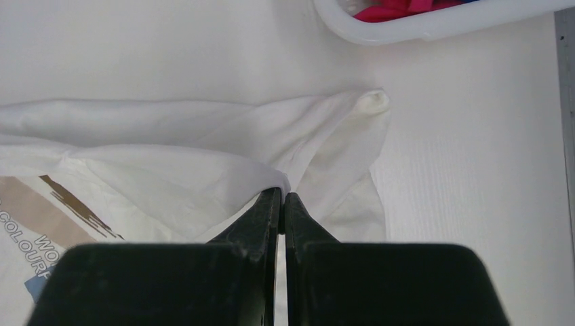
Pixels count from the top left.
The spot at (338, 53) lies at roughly 0.29 m from the camera.
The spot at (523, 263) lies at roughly 0.29 m from the camera.
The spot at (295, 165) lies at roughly 0.28 m from the camera.
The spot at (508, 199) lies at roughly 0.29 m from the camera.
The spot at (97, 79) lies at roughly 0.29 m from the camera.
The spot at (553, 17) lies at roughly 0.29 m from the camera.
